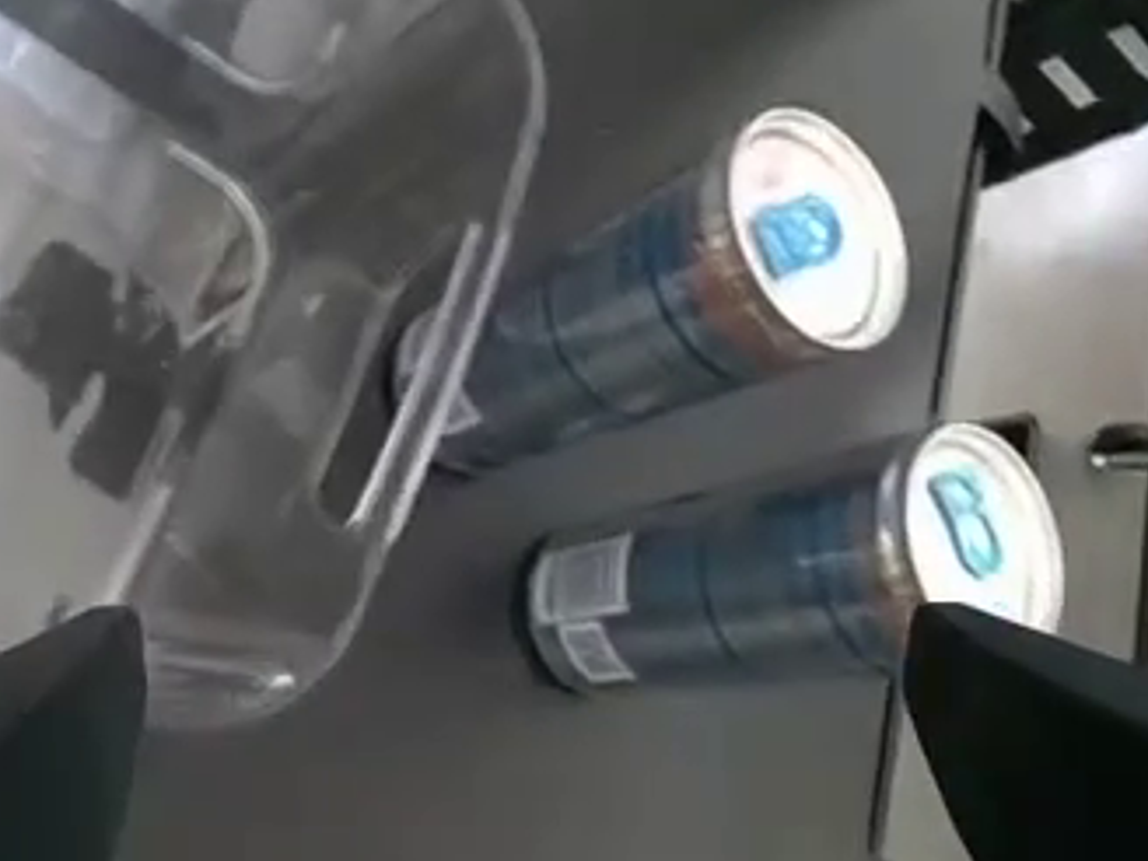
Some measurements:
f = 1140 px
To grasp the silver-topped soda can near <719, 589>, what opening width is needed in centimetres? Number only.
4.1
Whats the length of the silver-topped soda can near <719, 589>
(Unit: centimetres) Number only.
13.9
